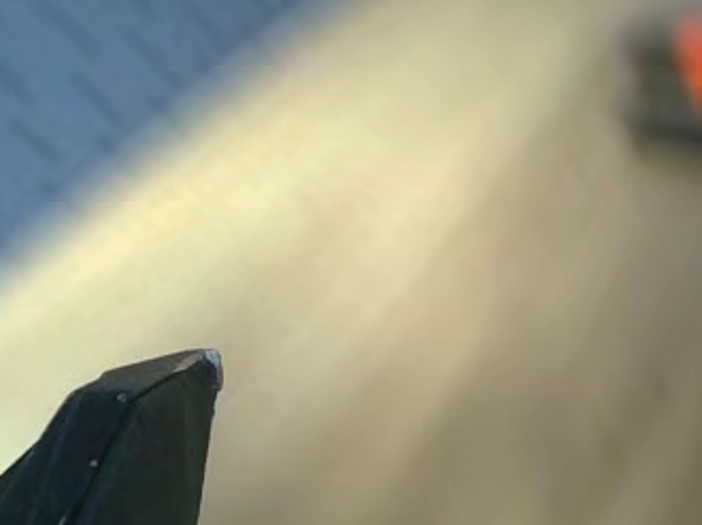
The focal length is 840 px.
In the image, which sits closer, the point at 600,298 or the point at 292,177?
the point at 600,298

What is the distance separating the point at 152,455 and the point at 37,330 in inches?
7.83

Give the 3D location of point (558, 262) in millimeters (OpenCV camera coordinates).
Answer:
(64, 0, 254)

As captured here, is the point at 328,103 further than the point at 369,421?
Yes

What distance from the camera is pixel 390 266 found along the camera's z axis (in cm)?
26.2

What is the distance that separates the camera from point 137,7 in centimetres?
29.6

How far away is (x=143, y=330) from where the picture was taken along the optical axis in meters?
0.257

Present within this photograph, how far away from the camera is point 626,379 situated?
220mm

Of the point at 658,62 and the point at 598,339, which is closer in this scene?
the point at 598,339

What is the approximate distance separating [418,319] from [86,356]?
0.323ft

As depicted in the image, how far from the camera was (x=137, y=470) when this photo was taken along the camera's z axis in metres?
0.076

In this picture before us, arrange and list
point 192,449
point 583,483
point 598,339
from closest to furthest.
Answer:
point 192,449
point 583,483
point 598,339

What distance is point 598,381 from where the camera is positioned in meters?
0.221

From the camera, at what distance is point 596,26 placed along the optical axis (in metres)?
0.336

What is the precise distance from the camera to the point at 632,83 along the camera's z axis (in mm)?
307

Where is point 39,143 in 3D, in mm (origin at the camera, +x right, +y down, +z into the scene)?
(-102, -39, 287)

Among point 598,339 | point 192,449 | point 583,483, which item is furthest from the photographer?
point 598,339

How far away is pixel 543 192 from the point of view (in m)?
0.275

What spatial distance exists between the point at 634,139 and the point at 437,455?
14.2 centimetres

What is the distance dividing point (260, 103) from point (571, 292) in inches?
5.75

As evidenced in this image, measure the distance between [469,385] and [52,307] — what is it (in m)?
0.134

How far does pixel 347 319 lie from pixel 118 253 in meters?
0.084

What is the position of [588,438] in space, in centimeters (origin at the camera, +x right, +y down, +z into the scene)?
(6.1, 4.5, 20.8)
